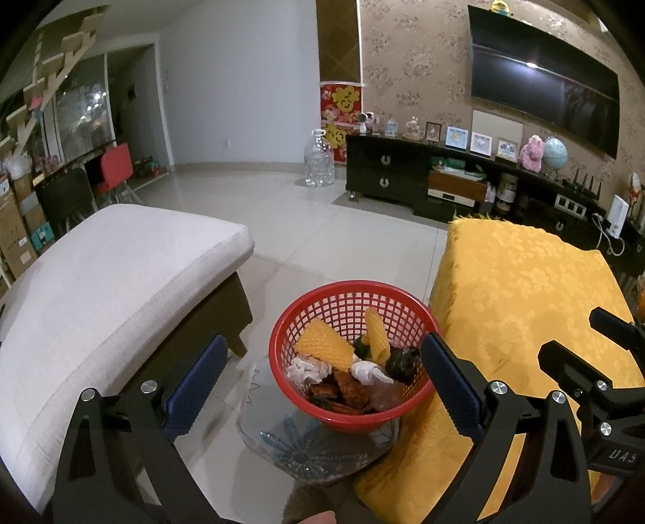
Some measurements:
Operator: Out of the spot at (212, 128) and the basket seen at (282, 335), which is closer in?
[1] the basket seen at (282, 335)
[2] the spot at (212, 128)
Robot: [1] the basket seen at (282, 335)
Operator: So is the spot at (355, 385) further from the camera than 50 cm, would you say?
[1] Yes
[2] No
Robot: [2] No
